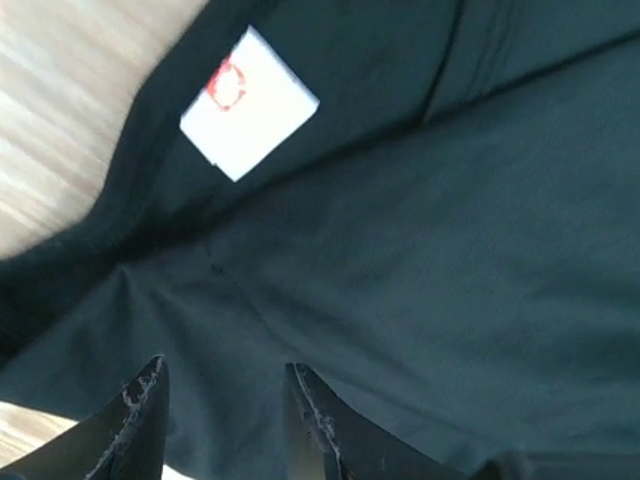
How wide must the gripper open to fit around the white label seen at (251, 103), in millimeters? 32 millimeters
